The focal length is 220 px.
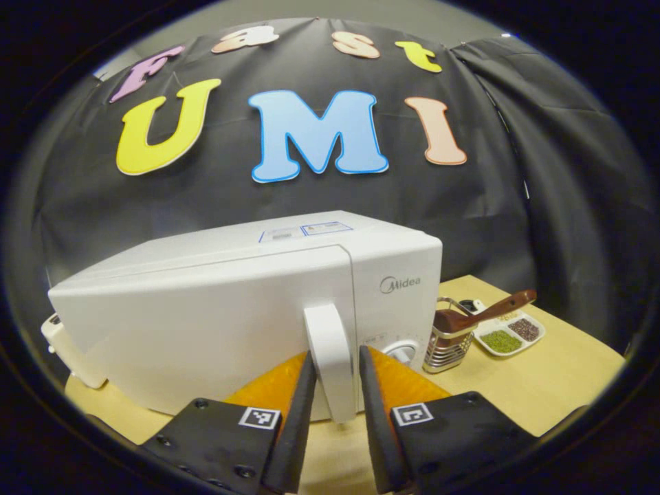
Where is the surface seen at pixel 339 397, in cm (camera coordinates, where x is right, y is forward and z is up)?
(0.7, 12.5, -12.4)

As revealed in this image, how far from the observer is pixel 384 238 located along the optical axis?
160 mm

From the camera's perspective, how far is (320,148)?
20.17 inches

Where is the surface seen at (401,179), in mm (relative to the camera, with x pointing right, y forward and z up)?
(201, 573, 218)

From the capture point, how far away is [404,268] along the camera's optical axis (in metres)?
0.146

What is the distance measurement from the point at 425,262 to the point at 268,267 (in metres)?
0.108

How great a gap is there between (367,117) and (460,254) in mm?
568

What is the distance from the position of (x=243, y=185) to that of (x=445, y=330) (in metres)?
0.536

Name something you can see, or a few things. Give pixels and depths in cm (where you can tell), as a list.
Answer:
- counter (549, 386)
- microwave oven (219, 323): 12.6 cm

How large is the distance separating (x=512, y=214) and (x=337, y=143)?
2.483 ft

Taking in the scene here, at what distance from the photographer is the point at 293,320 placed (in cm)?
13.7

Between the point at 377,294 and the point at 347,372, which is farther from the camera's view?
the point at 377,294

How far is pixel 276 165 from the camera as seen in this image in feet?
1.633

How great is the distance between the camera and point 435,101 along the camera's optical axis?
55.7 centimetres

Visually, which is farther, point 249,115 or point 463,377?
point 249,115

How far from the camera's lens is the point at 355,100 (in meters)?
0.507

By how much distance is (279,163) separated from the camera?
498 millimetres

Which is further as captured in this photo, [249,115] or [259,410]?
[249,115]
